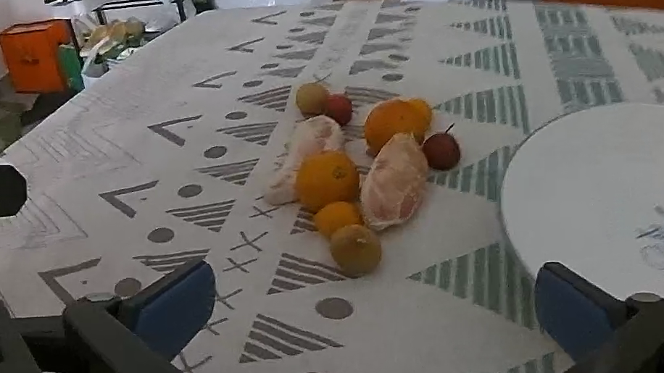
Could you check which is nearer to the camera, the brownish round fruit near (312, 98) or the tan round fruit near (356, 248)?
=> the tan round fruit
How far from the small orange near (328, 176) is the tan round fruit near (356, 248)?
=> 5.5 centimetres
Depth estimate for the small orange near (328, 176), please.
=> 31.9 centimetres
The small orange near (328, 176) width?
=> 4.0 centimetres
